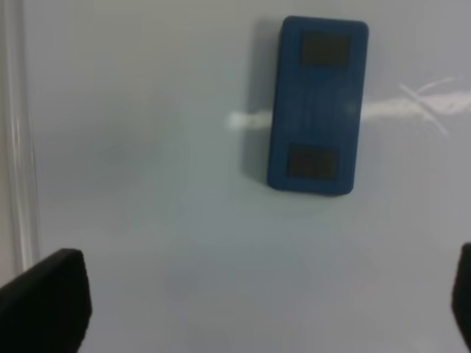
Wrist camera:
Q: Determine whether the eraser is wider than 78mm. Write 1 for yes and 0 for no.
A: 0
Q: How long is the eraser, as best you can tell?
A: 107mm
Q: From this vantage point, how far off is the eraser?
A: 279mm
